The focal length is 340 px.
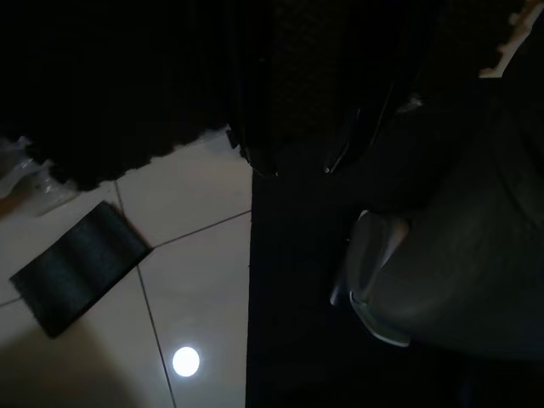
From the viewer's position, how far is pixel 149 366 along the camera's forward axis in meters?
0.552

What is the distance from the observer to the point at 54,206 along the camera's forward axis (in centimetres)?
63.9

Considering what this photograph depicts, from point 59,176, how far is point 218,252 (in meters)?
0.340

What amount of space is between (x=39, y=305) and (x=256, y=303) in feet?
1.224

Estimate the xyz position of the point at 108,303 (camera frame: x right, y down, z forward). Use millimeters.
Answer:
(-289, 159, 584)

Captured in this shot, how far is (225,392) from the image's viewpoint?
53.8 cm

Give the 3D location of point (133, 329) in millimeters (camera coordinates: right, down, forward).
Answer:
(-238, 199, 570)

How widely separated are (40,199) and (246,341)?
1.558 ft

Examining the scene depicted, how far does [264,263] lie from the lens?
0.597 metres

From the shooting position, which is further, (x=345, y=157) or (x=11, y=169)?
(x=11, y=169)

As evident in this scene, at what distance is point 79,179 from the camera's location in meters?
0.661

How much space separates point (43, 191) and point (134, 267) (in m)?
0.239

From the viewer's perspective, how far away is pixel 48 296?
1.894 ft

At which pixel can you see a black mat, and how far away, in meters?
[76,264], 0.592 meters

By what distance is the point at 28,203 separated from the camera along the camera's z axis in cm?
63.7

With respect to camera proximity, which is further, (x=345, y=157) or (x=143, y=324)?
(x=143, y=324)

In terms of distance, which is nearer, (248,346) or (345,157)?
(345,157)

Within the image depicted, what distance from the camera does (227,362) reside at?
0.552 m
